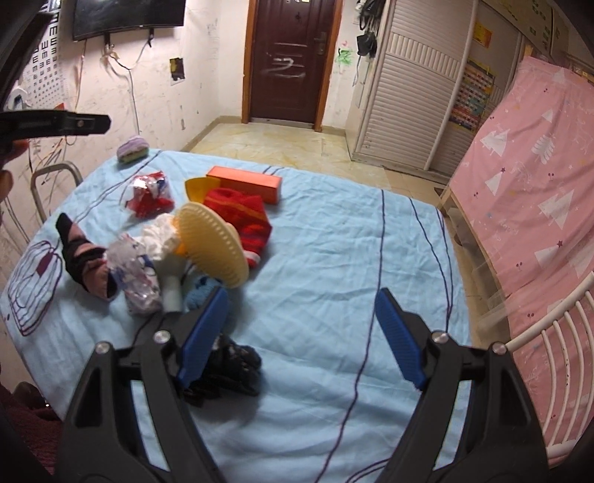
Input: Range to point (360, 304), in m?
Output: It's about 0.188 m away.
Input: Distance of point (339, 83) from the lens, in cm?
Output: The depth is 194.9 cm.
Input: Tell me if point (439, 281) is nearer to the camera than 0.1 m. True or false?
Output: False.
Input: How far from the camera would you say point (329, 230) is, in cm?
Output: 24.5 cm, roughly.
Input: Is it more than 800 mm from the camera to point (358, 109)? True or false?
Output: True.
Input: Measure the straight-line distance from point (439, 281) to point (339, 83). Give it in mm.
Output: Straight line: 2376 mm.
